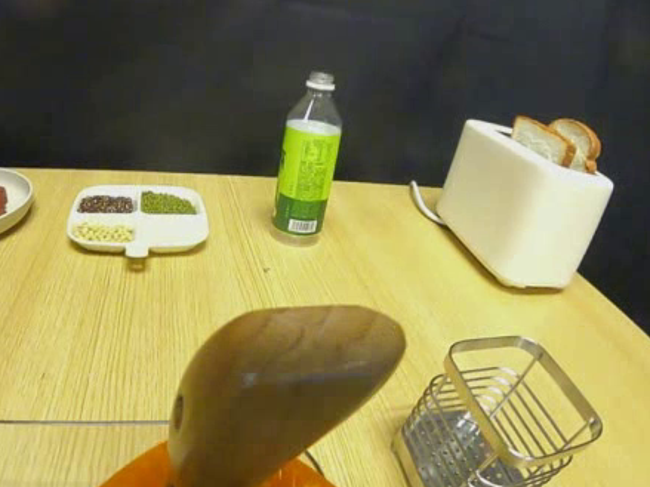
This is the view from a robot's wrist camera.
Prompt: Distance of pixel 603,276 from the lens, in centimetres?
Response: Its depth is about 81.9 centimetres.

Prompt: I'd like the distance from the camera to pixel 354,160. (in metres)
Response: The depth is 0.790 metres.

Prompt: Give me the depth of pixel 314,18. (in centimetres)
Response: Looks like 63.6 centimetres.

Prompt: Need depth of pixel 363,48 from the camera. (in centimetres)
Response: Estimated at 68.2 centimetres.

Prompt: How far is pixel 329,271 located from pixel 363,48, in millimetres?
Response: About 423 millimetres.

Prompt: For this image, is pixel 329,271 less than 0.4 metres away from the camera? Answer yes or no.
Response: No

